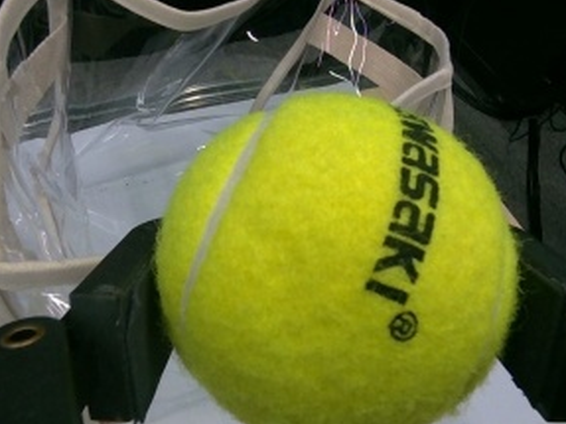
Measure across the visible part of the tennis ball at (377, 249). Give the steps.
Physical size ≈ 6.0 cm
Endpoints: (176, 350), (496, 191)
Apparent size = √((496 - 176)² + (350 - 191)²) = 357 px
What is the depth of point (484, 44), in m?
1.40
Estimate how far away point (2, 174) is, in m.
0.14
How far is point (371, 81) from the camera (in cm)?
36.2
